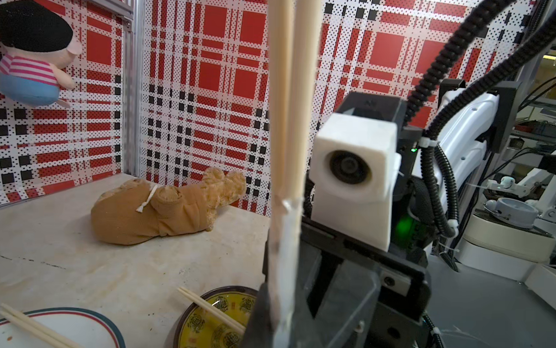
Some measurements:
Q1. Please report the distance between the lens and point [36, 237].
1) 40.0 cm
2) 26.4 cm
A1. 1) 40.0 cm

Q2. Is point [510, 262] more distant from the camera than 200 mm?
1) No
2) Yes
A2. 2) Yes

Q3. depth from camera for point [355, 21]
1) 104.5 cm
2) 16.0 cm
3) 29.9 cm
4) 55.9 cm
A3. 4) 55.9 cm

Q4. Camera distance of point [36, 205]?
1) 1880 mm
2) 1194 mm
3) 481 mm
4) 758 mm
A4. 3) 481 mm

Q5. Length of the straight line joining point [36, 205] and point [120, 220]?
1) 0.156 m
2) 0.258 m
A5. 2) 0.258 m

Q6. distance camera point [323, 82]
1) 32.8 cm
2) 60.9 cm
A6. 2) 60.9 cm

